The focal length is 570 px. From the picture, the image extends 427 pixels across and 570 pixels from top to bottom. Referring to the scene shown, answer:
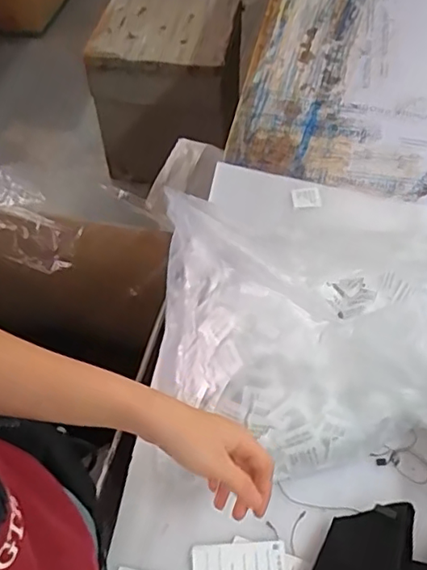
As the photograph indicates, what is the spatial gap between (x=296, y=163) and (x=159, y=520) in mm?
571

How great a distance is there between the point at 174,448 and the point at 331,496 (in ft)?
0.712

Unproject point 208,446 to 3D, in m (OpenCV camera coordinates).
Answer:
(-0.004, 0.128, 0.448)

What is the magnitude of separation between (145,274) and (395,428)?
584 mm

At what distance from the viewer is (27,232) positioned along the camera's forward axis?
3.431 ft

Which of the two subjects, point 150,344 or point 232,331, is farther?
point 150,344

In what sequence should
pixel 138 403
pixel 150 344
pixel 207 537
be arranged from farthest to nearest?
pixel 150 344 → pixel 207 537 → pixel 138 403

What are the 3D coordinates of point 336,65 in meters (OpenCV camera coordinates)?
(0.228, -0.404, 1.045)

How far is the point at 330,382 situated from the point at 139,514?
23.5 cm

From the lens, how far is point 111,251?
3.489 feet

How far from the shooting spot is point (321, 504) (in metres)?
0.572

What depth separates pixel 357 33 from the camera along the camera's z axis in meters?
1.139

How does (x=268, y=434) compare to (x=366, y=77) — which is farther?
(x=366, y=77)

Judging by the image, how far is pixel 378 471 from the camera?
1.941 feet

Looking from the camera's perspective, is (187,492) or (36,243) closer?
(187,492)

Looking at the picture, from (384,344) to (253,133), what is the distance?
530 mm

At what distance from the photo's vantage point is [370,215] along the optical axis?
810 mm

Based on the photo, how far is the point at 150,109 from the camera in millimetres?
1623

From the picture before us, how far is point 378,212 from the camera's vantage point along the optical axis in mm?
818

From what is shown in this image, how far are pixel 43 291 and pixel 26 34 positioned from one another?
6.087 feet

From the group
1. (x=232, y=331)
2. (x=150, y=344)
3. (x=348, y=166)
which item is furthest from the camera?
(x=348, y=166)

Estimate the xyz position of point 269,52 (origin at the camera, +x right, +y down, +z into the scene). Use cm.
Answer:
(10.7, -44.3, 108.6)

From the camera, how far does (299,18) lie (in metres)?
1.143
